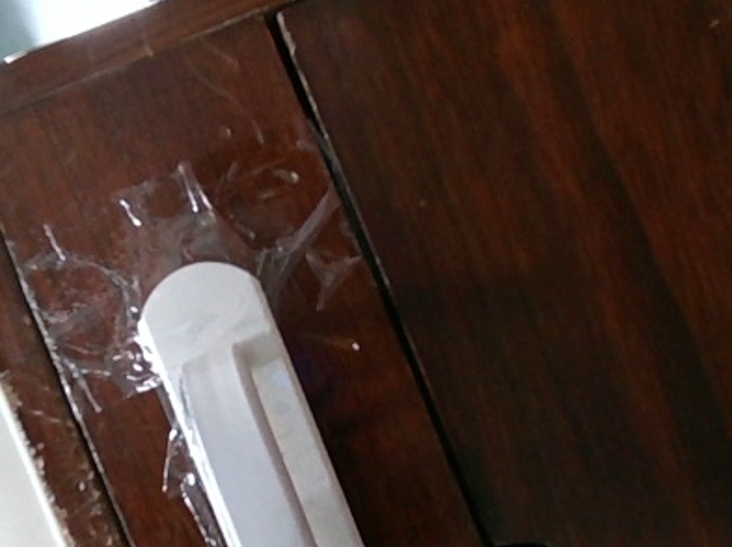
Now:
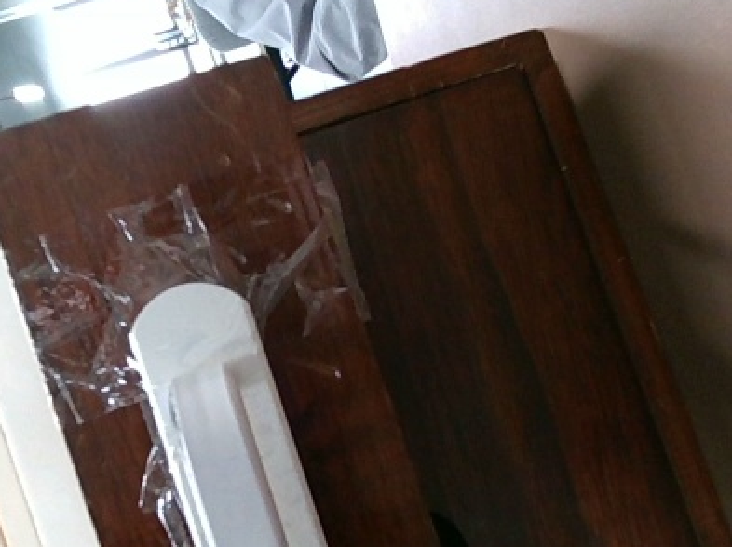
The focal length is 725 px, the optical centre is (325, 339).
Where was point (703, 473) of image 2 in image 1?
out of view
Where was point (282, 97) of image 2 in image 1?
moved
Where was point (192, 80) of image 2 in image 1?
moved
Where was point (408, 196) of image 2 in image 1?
[486, 76]
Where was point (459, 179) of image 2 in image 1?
[560, 47]
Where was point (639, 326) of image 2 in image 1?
out of view
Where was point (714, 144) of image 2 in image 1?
out of view
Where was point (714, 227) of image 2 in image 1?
out of view
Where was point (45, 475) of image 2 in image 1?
out of view
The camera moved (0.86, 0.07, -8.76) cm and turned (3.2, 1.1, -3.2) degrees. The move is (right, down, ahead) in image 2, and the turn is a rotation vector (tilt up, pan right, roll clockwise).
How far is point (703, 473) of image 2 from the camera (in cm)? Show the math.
In image 1: out of view, so can't triangulate
Depth ≈ 27.9 cm
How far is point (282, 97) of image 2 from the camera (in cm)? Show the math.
In image 1: it moved, so can't triangulate
Depth ≈ 18.8 cm
